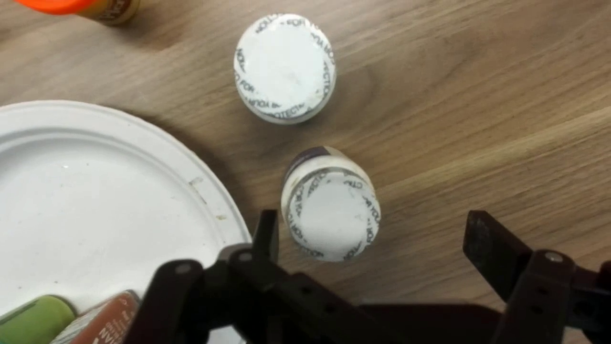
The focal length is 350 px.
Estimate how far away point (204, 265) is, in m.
0.24
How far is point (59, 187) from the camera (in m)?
0.22
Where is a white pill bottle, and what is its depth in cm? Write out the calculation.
Pixel: (331, 210)
Edge pixels: (283, 219), (374, 189)
Size in pixels = √((374 - 283)² + (219 - 189)²) = 96 px
Actual size ≈ 4.1 cm
Depth = focal length × actual size / size in pixels = 350 × 4.1 / 96 = 14.9 cm
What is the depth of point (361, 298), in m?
0.25
